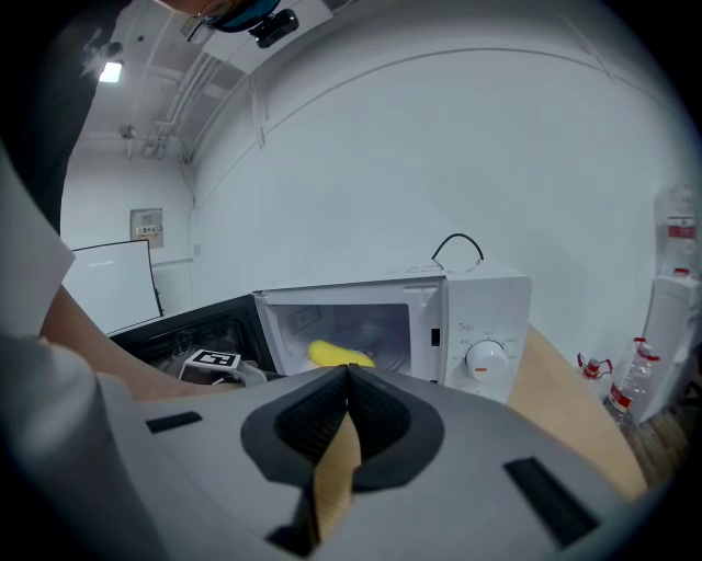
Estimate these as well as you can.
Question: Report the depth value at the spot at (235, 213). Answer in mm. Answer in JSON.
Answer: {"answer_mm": 1153}

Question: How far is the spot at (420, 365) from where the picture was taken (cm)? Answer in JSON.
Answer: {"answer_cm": 18}

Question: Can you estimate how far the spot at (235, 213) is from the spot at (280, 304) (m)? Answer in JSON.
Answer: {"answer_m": 1.35}

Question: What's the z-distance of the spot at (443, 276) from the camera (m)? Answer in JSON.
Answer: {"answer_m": 0.15}

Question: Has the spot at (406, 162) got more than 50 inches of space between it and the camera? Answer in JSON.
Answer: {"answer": false}

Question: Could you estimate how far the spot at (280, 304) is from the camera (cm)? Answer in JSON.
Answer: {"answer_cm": 28}

